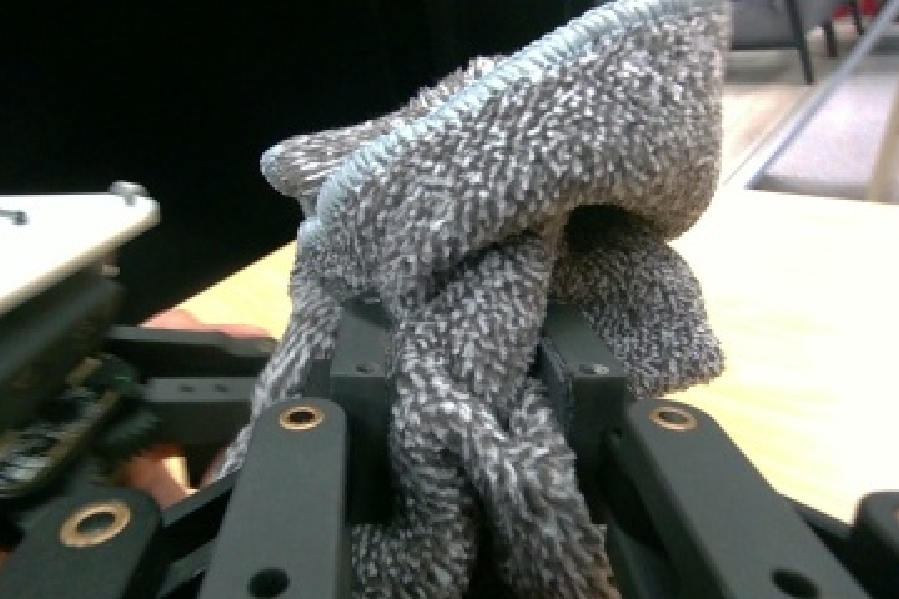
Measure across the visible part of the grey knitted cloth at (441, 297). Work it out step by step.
True span ≈ 7.6 cm
Edges: (292, 295), (699, 301)
Span in pixels = √((699 - 292)² + (301 - 295)²) = 407 px
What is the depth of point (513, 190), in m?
0.08
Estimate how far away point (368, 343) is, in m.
0.08
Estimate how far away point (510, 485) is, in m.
0.07
